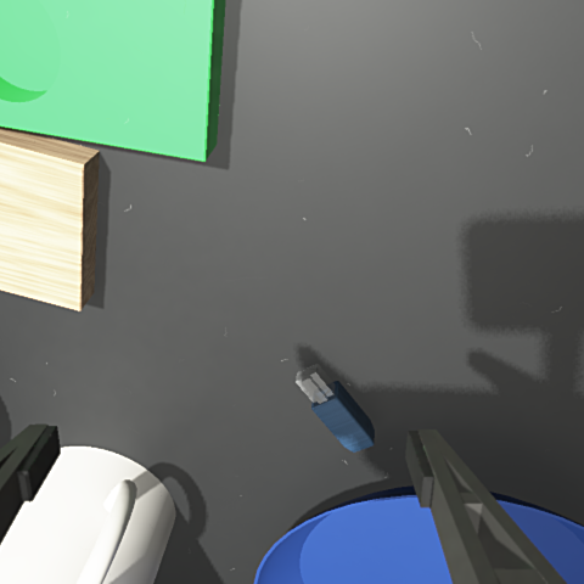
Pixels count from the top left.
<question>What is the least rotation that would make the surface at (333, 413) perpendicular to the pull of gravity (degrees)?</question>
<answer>0</answer>
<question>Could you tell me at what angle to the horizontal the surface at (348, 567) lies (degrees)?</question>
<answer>0</answer>
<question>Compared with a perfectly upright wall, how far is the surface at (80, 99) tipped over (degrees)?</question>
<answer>90</answer>
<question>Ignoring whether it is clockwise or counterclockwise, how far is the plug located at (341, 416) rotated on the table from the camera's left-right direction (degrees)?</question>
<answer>55</answer>
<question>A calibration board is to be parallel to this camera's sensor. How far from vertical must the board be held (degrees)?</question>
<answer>56</answer>
